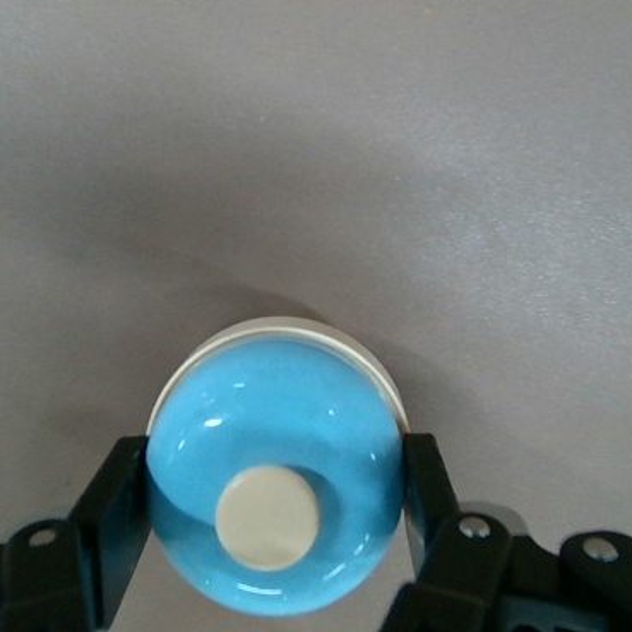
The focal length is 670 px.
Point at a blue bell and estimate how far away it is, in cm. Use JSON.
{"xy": [274, 492], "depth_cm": 12.3}
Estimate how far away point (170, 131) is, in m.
0.188
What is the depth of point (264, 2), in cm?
18.5
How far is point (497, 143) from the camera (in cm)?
18.3
